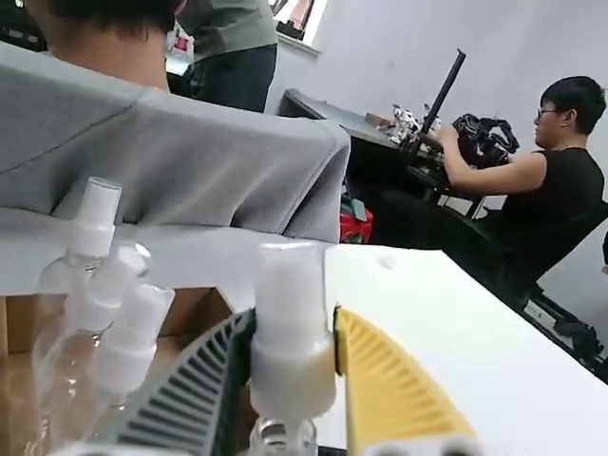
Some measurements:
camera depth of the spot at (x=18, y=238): 15.8 inches.
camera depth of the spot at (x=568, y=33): 97.5 inches.
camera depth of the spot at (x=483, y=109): 113.2 inches.
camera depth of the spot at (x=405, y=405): 3.4 inches.
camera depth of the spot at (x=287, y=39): 91.8 inches.
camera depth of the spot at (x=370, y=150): 77.9 inches.
